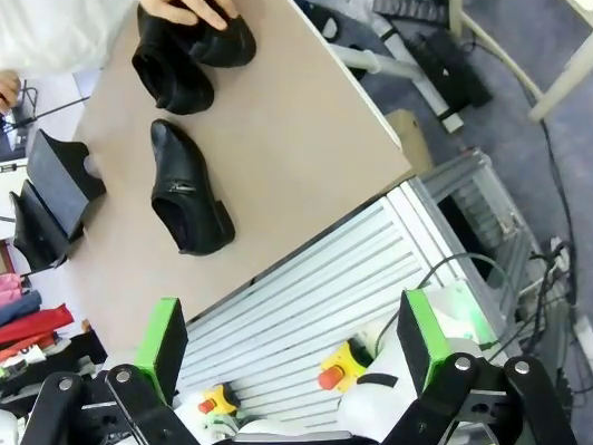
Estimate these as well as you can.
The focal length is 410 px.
the lone shoe grasp width (centimetres): 11.1
estimated depth of the lone shoe (centimetres): 65.8
the stand located at (x=57, y=185) distance from the lone shoe located at (x=187, y=192) (centimetres): 52.9
